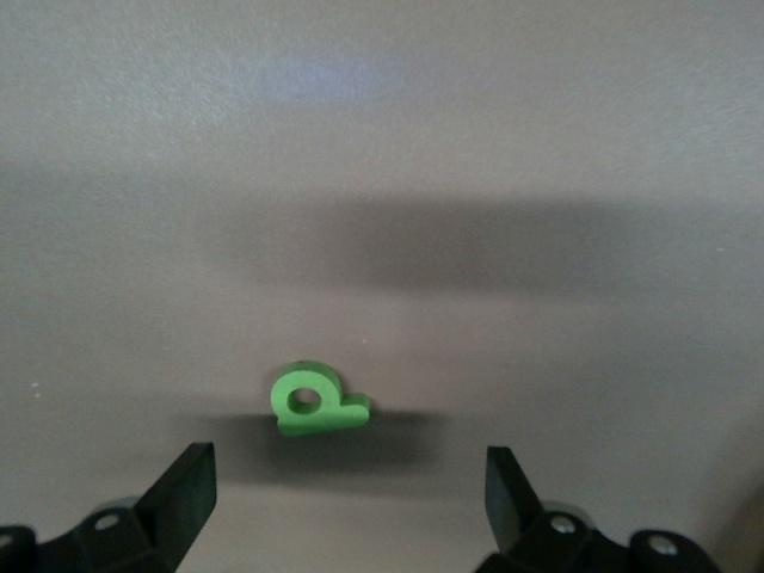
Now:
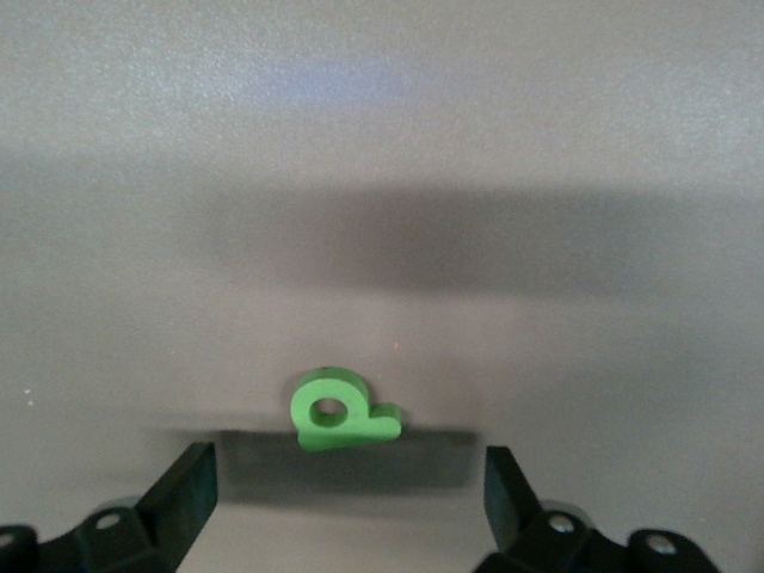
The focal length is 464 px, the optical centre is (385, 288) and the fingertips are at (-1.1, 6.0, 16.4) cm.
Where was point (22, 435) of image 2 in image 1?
[30, 424]
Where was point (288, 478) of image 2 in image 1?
[269, 460]
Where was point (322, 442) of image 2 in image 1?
[299, 427]
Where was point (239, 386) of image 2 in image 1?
[225, 377]
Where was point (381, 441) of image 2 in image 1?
[352, 426]
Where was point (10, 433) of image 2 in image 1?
[19, 423]
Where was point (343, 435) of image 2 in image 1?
[317, 421]
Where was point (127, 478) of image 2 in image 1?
[126, 462]
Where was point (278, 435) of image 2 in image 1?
[260, 421]
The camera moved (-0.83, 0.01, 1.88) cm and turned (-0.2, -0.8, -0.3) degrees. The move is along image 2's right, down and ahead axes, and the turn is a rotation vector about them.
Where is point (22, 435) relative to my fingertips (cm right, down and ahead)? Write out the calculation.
Same point in image 1: (30, 424)
Lens distortion: small
Without the rotation = (30, 424) rotated by (0.2, 0.8, 0.3) degrees = (40, 419)
Disparity in x = 40 - 22 = 18 px
Pixels from centre = 40 - 385 = -345 px
Depth = (focal length * move right - pixels from centre * move ahead) / disparity = (464 * (-0.83) - (-345) * 1.88) / 18 = (-385.12 - (-648.6)) / 18 = 263.48 / 18 = 14.6 cm
Right of the camera ≈ -11.6 cm
Down from the camera ≈ 4.7 cm
Offset = (right, down, depth) - fingertips = (-11.6, 4.7, 14.6) - (-1.1, 6.0, 16.4) = (-10.5, -1.3, -1.8) cm
Between the fingers? no
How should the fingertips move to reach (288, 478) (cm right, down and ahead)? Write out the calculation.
Same point in image 1: (269, 460)
Lens distortion: small
Without the rotation = (269, 460) rotated by (0.2, 0.8, 0.3) degrees = (275, 457)
Disparity in y = 457 - 478 = -21 px
Pixels from centre = 457 - 288 = 169 px
Depth = (focal length * move down - pixels from centre * move ahead) / disparity = (464 * 0.01 - 169 * 1.88) / (-21) = (4.64 - 317.72) / (-21) = -313.08 / (-21) = 14.9 cm
Right of the camera = (x - centre x) * depth / focal length = (288 - 385) * 14.9 / 464 = -3.1 cm
Down from the camera = (y - centre y) * depth / focal length = (478 - 288) * 14.9 / 464 = 6.1 cm
Offset = (right, down, depth) - fingertips = (-3.1, 6.1, 14.9) - (-1.1, 6.0, 16.4) = (-2.0, 0.1, -1.5) cm
Between the fingers? maybe
